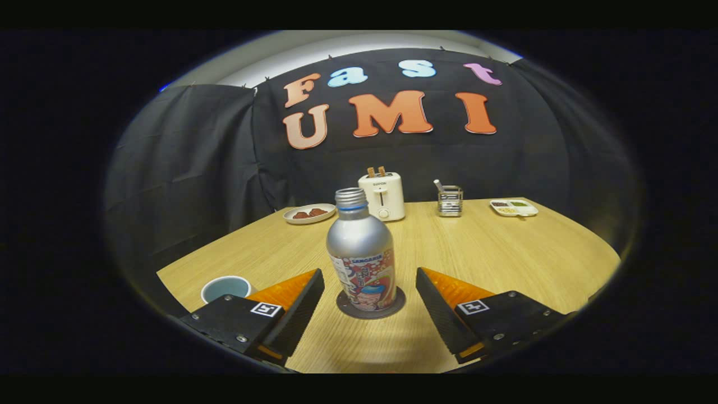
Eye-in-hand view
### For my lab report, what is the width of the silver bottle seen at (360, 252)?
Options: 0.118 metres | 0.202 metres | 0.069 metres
0.069 metres

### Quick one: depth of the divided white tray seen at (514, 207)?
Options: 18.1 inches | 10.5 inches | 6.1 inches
18.1 inches

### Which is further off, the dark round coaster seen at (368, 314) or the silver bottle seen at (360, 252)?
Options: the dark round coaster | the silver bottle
the dark round coaster

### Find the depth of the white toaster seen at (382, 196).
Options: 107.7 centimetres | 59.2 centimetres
59.2 centimetres

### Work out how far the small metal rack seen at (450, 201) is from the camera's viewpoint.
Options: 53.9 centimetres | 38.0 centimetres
53.9 centimetres

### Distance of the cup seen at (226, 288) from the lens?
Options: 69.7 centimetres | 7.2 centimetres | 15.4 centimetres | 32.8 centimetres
15.4 centimetres

